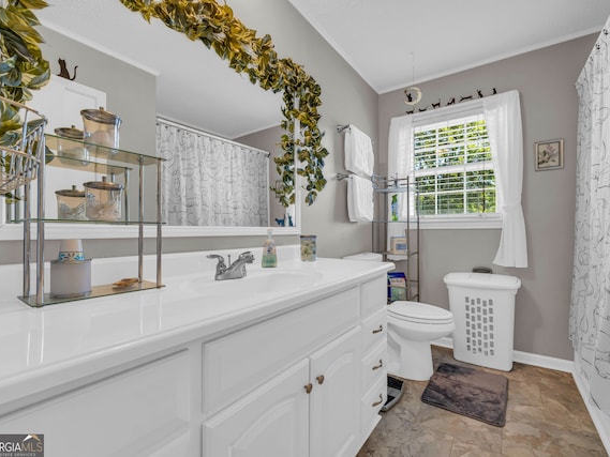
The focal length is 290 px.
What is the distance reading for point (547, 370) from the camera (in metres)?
2.13

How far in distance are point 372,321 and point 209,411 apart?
2.93 ft

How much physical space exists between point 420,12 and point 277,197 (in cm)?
161

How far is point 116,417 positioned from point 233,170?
42.7 inches

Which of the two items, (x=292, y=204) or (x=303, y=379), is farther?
(x=292, y=204)

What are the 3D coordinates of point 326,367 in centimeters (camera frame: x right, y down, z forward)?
(8, 49, 101)

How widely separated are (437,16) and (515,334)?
2517 millimetres

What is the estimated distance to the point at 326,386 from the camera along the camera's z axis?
40.2 inches

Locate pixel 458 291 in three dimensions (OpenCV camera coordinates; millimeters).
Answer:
(1259, 518, 2294)

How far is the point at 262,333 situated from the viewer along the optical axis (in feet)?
2.51

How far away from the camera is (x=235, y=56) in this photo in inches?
54.9

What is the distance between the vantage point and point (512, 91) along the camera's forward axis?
227 centimetres

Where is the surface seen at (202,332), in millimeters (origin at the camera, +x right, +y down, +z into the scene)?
(-206, 210, 591)

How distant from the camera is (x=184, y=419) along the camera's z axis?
0.60 meters

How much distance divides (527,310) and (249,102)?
2.61m

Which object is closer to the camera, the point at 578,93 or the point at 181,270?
the point at 181,270

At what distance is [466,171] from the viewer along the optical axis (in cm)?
256

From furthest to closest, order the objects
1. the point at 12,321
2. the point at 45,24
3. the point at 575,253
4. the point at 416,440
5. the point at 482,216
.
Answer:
the point at 482,216, the point at 575,253, the point at 416,440, the point at 45,24, the point at 12,321

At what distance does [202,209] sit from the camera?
1.28m

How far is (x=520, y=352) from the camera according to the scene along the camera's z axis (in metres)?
2.28

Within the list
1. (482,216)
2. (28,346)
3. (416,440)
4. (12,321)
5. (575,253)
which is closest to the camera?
(28,346)

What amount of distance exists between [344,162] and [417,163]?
93 cm
